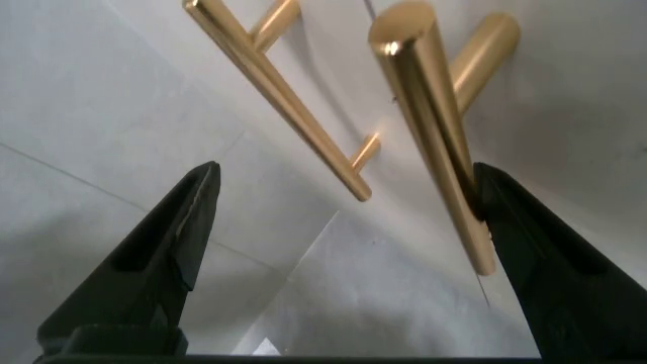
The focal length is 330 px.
- How far into the scene is pixel (279, 203), counting from the camera? Tell me briefly.
- 28.5 inches, roughly.
- Which of pixel (265, 192) and pixel (291, 269) is the camera farther from? Tell me briefly.
- Probably pixel (291, 269).
- what's the gap in depth from pixel (253, 62) to pixel (206, 132)
Tell me briefly.
- My estimate is 16.3 inches.
- Find the distance between pixel (206, 132) and pixel (265, 192). Tell me briefly.
- About 7.6 inches, straight-line.
- Of the two, pixel (229, 313) and pixel (111, 34), which one is farther back? Tell me briefly.
- That would be pixel (229, 313).
- What distance is there between pixel (279, 203) and pixel (291, 269)? Tell me briefly.
- Around 8.6 inches.
- Pixel (253, 62) and pixel (111, 34): distance? Tell me briefly.
- Looks like 15.3 inches.
